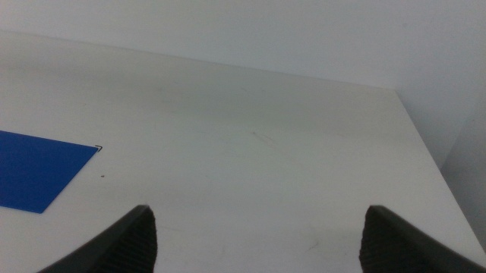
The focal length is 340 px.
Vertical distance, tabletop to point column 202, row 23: 69 mm
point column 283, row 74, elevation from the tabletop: 0 mm
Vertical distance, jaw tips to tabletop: 155 mm
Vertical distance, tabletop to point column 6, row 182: 0 mm
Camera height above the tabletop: 245 mm
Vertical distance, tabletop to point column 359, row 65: 36 mm
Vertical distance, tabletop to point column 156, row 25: 53 mm
